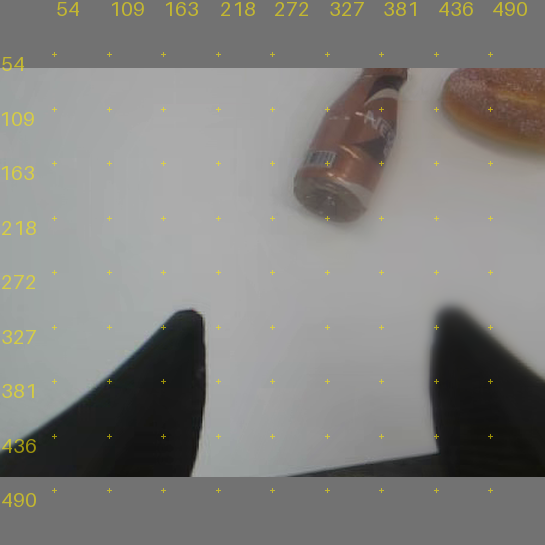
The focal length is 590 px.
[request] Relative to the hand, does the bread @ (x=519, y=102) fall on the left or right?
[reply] I'm going with right.
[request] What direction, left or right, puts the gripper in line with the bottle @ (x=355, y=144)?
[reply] Pretty sure it's right.
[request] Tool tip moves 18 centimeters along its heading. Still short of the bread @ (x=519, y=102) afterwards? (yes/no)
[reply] yes
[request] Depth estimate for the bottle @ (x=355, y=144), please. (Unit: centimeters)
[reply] About 41.7 centimeters from the camera.
